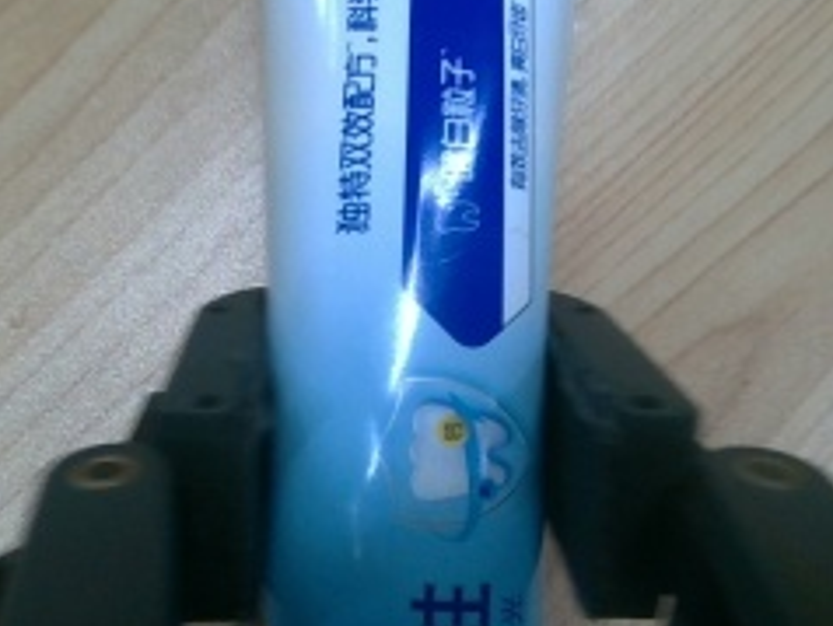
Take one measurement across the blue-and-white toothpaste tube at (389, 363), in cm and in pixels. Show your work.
Real span ≈ 2.9 cm
Opposite edges: (274, 360), (540, 367)
Span in the image = √((540 - 274)² + (367 - 360)²) = 266 px
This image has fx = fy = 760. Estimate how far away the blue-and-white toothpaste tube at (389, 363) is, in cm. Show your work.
Distance from the camera = focal length · real span / span in the image = 760 · 2.9 / 266 = 8.3 cm
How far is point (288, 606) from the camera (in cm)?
8.2
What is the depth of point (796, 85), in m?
0.12
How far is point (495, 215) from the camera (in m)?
0.08
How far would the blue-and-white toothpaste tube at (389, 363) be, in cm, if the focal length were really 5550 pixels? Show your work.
Distance from the camera = focal length · real span / span in the image = 5550 · 2.9 / 266 = 60.5 cm
